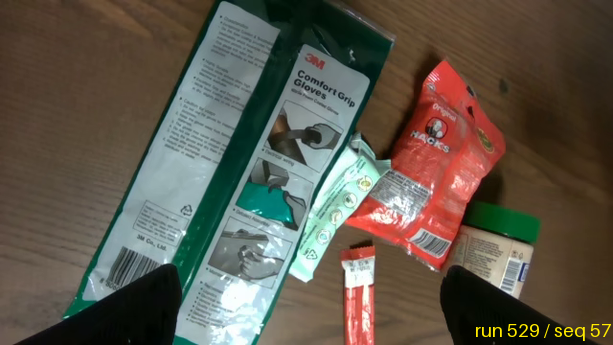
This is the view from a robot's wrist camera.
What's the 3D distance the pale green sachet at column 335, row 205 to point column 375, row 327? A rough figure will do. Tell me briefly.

Just about 14 centimetres.

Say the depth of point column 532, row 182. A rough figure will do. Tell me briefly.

35 centimetres.

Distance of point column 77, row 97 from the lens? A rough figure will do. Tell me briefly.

The camera is 22 centimetres from point column 77, row 97.

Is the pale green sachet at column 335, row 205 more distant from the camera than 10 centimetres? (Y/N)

Y.

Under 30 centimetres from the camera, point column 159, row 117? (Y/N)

Y.

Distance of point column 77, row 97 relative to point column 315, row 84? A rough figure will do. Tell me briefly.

It's about 17 centimetres.

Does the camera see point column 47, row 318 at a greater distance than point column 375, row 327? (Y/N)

N.

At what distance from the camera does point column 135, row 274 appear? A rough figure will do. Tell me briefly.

Somewhere near 23 centimetres.

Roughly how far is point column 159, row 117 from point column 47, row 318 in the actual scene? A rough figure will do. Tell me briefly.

Around 17 centimetres, point to point.

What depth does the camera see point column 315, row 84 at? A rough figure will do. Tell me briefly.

I'd estimate 23 centimetres.

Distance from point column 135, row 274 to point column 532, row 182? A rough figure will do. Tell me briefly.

Roughly 40 centimetres.

